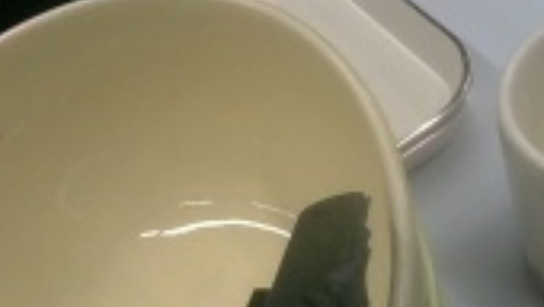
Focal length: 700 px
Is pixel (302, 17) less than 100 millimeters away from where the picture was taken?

Nope

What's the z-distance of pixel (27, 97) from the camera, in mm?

Approx. 161 millimeters

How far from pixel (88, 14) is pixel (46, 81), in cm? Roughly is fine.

Approx. 2 centimeters

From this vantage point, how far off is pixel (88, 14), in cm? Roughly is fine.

Approx. 15 centimeters

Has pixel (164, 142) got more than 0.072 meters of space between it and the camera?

Yep

